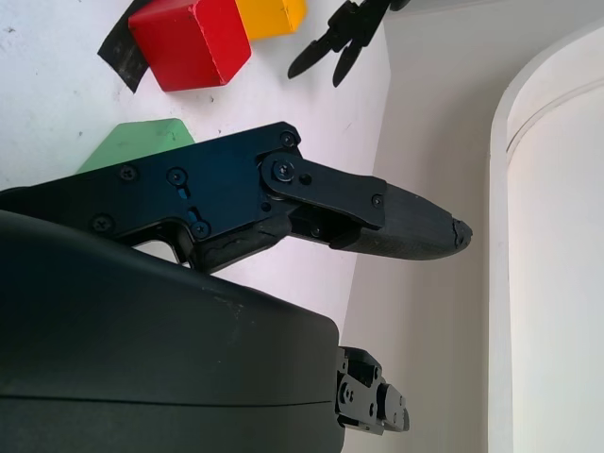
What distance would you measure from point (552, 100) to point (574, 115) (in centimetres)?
9.1

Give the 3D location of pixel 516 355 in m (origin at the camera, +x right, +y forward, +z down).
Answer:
(0.487, 0.867, 0.301)

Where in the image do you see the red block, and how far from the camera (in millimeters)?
(190,42), 211 millimeters

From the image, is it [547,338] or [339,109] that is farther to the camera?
[547,338]

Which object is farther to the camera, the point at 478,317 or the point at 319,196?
the point at 478,317

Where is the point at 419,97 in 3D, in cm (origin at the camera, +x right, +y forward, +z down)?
(42.0, 141.6, -49.8)

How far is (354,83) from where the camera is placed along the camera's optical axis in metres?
0.739

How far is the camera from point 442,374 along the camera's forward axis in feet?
2.754

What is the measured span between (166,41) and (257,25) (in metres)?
0.136

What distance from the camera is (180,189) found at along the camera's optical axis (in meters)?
0.081

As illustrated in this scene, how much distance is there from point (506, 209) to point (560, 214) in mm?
293

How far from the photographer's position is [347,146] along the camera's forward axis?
71.8 centimetres

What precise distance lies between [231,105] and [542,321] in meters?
0.912

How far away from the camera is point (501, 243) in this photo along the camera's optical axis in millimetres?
827

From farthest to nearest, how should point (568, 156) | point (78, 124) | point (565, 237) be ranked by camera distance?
point (568, 156)
point (565, 237)
point (78, 124)

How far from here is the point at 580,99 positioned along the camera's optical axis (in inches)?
49.14

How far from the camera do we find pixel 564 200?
3.475 feet

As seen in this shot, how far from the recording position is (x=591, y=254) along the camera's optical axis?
94.9 centimetres
